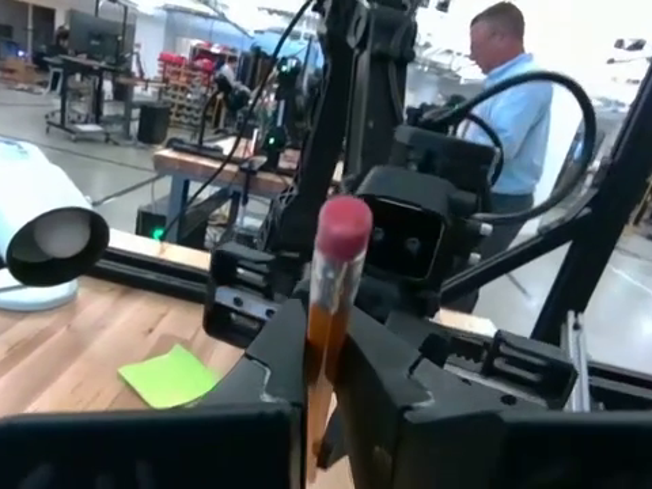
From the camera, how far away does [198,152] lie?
1.698 metres

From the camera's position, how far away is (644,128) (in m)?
0.509

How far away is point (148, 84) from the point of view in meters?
5.034

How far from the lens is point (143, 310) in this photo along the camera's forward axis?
539 mm

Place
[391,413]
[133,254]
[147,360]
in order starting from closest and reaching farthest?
[391,413] → [147,360] → [133,254]

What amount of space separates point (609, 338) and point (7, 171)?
3423 mm

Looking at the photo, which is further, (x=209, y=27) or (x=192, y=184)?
(x=209, y=27)

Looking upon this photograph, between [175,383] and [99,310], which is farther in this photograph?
[99,310]

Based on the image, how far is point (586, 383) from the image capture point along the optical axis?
21.33 inches

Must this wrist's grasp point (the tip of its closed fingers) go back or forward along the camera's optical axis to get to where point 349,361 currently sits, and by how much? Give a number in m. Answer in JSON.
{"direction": "back", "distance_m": 0.028}

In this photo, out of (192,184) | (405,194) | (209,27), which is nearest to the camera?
(405,194)

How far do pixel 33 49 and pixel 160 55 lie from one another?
4.820 feet

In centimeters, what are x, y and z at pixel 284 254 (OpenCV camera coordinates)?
(-5.5, 1.4, 57.6)

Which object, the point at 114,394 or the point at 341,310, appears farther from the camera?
the point at 114,394

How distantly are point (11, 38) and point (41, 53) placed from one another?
0.309 m

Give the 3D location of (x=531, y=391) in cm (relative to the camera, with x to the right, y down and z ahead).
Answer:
(9.2, 6.6, 20.3)

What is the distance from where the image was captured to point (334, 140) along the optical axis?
1.825 feet

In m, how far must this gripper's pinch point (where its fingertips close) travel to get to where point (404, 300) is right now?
0.131

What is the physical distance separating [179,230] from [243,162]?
375mm

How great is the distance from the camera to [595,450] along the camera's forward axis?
1.50 inches

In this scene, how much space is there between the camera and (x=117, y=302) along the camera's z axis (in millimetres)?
540

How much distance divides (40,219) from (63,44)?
5.589 meters

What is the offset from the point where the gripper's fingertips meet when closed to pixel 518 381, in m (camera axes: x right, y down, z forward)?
(0.087, 0.043, 0.099)

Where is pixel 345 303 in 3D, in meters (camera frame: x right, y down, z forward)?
(0.003, 0.011, 0.080)

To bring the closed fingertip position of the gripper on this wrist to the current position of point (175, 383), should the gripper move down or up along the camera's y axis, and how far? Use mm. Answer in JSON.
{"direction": "down", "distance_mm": 118}

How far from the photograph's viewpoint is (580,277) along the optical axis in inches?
22.22

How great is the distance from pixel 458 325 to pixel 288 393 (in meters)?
0.665
